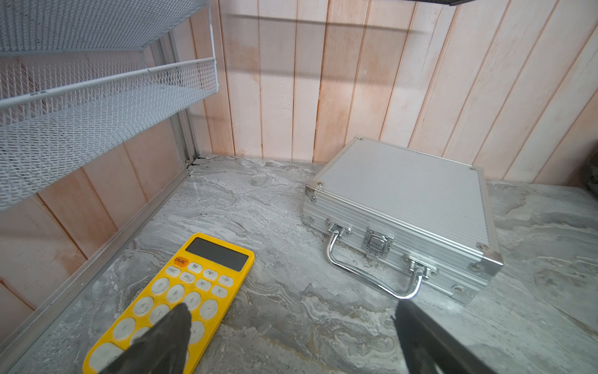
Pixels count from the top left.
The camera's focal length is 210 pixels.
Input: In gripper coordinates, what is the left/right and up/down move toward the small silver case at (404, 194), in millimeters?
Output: right by 139 mm, down by 34 mm
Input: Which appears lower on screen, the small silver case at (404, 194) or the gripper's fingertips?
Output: the gripper's fingertips
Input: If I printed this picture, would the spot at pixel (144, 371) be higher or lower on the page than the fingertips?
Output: lower
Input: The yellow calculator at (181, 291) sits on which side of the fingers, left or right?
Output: left
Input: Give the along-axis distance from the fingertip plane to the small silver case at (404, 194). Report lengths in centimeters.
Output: ~17.0 cm
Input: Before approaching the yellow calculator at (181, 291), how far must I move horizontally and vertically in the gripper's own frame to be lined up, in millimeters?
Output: left by 111 mm, down by 87 mm
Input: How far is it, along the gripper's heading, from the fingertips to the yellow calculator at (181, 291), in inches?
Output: ~3.1 in
